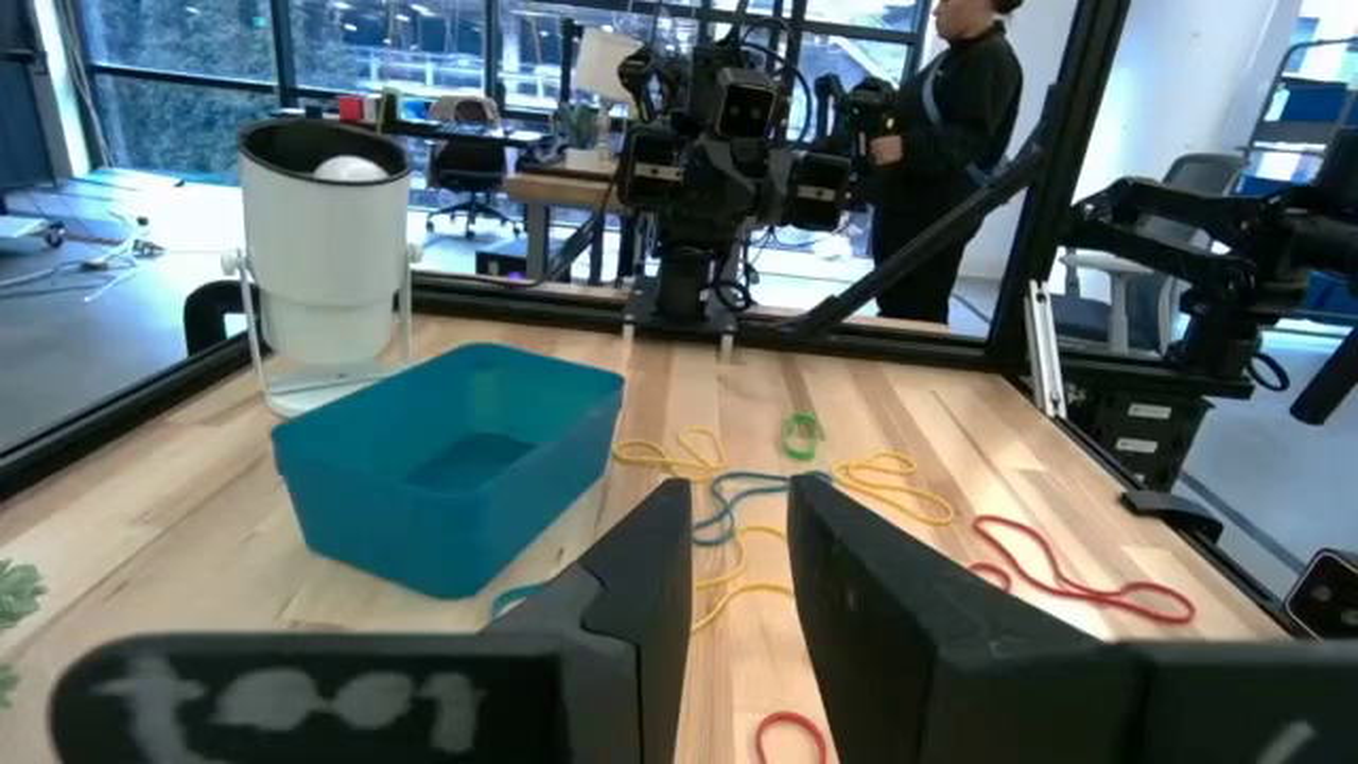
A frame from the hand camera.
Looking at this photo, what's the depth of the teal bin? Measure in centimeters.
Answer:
around 45.7 cm
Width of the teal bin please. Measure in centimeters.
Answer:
around 19.0 cm
